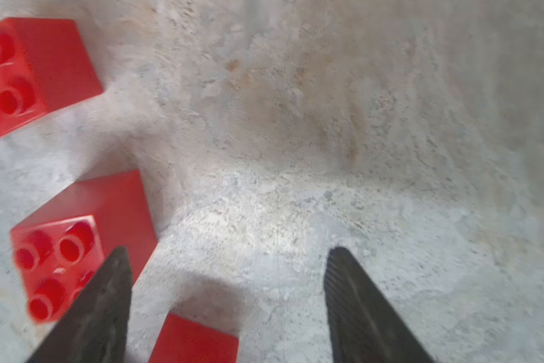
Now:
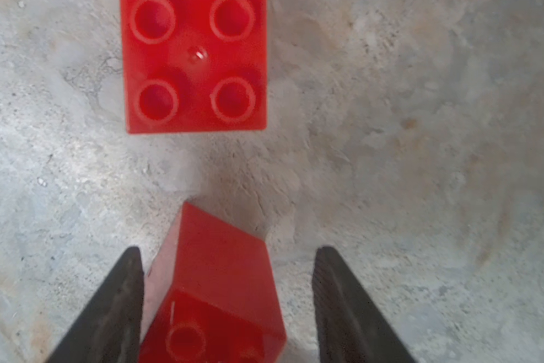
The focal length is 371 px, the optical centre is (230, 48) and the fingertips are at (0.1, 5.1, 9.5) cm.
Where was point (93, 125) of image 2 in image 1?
[16, 159]
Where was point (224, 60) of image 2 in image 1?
out of view
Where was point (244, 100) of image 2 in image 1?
[14, 99]
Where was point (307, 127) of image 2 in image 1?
[156, 101]
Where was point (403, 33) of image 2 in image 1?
out of view
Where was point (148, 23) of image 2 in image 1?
out of view
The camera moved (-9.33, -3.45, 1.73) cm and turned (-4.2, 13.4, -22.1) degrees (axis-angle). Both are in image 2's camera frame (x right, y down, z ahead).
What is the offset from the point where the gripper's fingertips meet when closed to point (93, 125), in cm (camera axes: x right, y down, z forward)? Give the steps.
Same point in image 1: (16, 159)
Lens distortion: small
Corrected for the turn = (16, 159) rotated by (4.2, -13.4, 22.1) degrees = (-143, 27)
Shift in x = -143 - 93 = -236 px
Pixels from centre = -143 - 230 = -373 px
Depth = (focal length × move right - pixels from centre × move ahead) / shift = (371 × (-9.33) - (-373) × 1.73) / (-236) = (-3461.43 - (-645.29)) / (-236) = -2816.14 / (-236) = 11.9 cm
Right of the camera ≈ -4.4 cm
Down from the camera ≈ 2.3 cm
Offset = (right, down, depth) - fingertips = (-4.4, 2.3, 11.9) - (0.1, 5.1, 9.5) = (-4.5, -2.8, 2.4) cm
Between the fingers? no
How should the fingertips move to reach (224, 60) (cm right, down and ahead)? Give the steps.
Same point in image 1: out of view, so can't triangulate
Depth by eye ≈ 8.1 cm
Right of the camera = (x - centre x) × depth / focal length = (224 - 230) × 8.1 / 371 = -0.1 cm
Down from the camera = (y - centre y) × depth / focal length = (60 - 48) × 8.1 / 371 = 0.3 cm
Offset = (right, down, depth) - fingertips = (-0.1, 0.3, 8.1) - (0.1, 5.1, 9.5) = (-0.2, -4.8, -1.4) cm
Between the fingers? no
